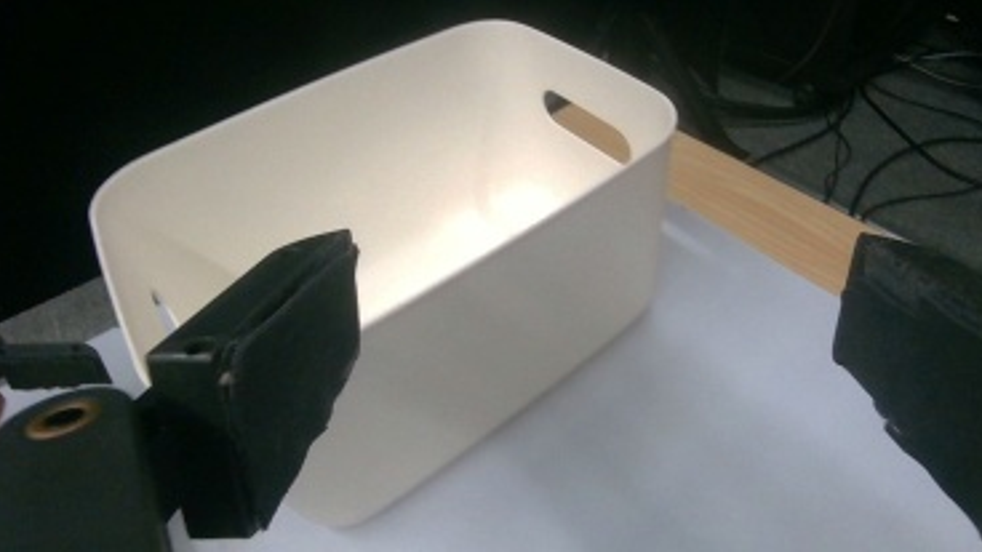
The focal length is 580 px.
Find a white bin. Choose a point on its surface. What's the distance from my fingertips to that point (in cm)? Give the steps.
Where the fingertips would meet: at (583, 275), depth ≈ 11.2 cm
White bin: at (414, 153), depth ≈ 40.1 cm
Forward = object depth − fingertip depth = 40.1 − 11.2 = 28.9 cm
Right of the fingertips ≈ -9.3 cm
Down from the fingertips ≈ -6.3 cm
Total distance = √(forward² + right² + down²) = √(28.9² + (-9.3)² + (-6.3)²) = 31.0 cm
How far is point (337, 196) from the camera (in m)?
0.379
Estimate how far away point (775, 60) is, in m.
1.496
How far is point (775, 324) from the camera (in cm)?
36.4
